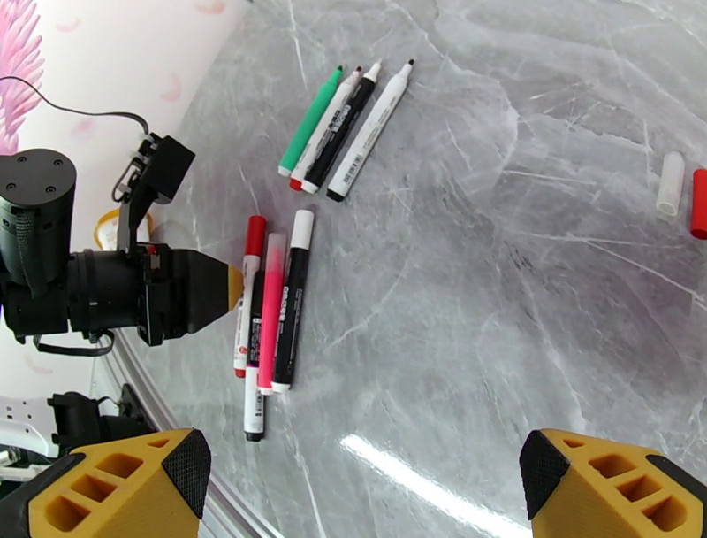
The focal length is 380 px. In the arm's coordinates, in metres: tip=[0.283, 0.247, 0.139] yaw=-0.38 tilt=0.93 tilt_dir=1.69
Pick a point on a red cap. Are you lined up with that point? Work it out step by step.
Red cap: at (256, 223)
Where the gripper would land, going straight down: (492, 413)
Offset right in the picture ≈ -0.192 m
Offset up in the picture ≈ 0.161 m
Picture right, in the arm's axes = (cos(yaw), sin(yaw)) = (cos(-0.38), sin(-0.38)) = (0.929, -0.371)
Picture up, in the arm's axes = (-sin(yaw), cos(yaw)) = (0.371, 0.929)
Move = offset right × picture right + offset up × picture up = -0.192 × (0.929, -0.371) + 0.161 × (0.371, 0.929) = (-0.119, 0.221) m
Target = tip + move = (0.283, 0.247) + (-0.119, 0.221) = (0.164, 0.468) m
Length of the move = √((-0.119)² + 0.221²) = 0.251 m
Lined up (within 0.02 m)? 0.251 ≥ 0.02, so no
